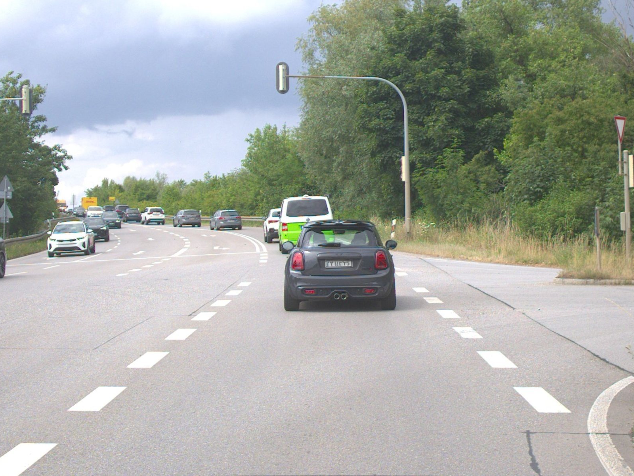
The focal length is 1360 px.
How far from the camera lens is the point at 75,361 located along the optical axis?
47.2ft

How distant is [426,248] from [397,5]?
96.0ft

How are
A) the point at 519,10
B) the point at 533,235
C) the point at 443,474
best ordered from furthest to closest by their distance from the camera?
1. the point at 519,10
2. the point at 533,235
3. the point at 443,474

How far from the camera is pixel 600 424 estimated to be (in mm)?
9974

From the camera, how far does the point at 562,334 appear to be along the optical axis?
17253mm

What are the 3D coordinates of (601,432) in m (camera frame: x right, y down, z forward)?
(2.01, 1.37, 9.62)

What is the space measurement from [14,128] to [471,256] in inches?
1693

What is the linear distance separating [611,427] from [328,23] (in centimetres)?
6680

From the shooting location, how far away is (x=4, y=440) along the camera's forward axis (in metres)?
9.18

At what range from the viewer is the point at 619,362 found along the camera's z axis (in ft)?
46.3

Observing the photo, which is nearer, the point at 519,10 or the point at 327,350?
the point at 327,350

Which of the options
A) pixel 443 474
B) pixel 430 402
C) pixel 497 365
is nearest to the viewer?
pixel 443 474

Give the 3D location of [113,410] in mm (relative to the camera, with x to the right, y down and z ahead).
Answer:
(-1606, 1348, 10707)

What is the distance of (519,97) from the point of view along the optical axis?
191ft

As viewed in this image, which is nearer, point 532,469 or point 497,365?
point 532,469

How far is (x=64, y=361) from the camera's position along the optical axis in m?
14.2

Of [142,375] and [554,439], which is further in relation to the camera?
[142,375]

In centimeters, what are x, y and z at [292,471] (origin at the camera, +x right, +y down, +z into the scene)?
(-15, 139, 815)

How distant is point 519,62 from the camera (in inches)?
2325

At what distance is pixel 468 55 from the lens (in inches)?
2403

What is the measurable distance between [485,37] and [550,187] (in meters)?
17.9

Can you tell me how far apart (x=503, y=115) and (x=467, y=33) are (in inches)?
156

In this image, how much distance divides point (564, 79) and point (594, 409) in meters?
47.7
